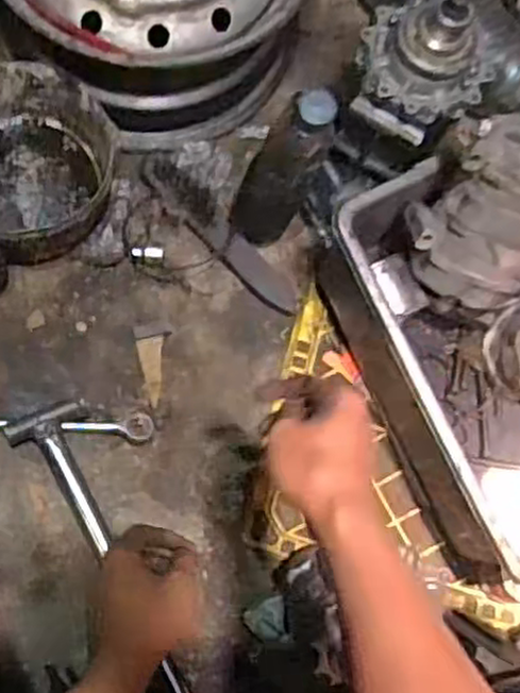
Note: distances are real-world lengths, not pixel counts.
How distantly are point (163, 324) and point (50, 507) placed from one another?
0.23 metres

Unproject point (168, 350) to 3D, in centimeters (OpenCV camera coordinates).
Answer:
(-10.3, 0.6, 84.4)

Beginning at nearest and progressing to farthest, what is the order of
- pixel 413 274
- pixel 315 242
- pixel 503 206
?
1. pixel 503 206
2. pixel 413 274
3. pixel 315 242

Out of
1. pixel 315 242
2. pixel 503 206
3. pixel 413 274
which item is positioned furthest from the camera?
pixel 315 242

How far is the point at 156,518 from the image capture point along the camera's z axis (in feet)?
2.61

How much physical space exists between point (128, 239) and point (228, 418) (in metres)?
0.22

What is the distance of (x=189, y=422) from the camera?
828mm

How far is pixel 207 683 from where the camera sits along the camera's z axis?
74.2cm

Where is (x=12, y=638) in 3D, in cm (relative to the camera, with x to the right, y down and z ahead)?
(-25.5, 30.1, 72.9)

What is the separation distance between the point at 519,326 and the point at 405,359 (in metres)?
0.17

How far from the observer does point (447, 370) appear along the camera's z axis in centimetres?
86.9

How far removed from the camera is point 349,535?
447 mm

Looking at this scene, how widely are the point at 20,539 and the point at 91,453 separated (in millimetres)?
118

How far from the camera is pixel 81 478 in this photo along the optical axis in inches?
29.81

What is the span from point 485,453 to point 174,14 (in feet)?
1.79

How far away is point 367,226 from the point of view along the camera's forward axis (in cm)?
80.6

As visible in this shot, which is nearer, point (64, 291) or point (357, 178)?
point (64, 291)

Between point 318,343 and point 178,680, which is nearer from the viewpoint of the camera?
point 178,680

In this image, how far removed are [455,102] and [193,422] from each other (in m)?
0.40

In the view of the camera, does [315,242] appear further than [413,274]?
Yes

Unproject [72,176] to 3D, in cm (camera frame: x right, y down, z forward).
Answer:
(-21.2, -18.5, 86.6)

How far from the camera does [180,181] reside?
0.86 metres

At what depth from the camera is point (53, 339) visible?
81.9 centimetres
